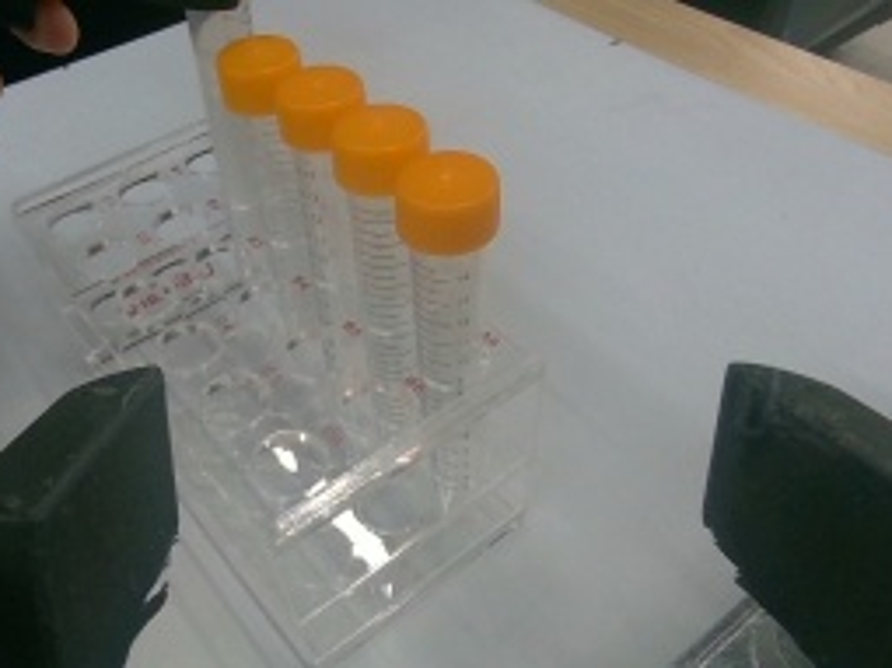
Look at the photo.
required jaw opening for the orange cap located at column 446, row 190	0.019m
